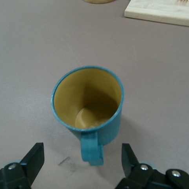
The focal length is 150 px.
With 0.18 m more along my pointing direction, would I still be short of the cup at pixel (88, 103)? No
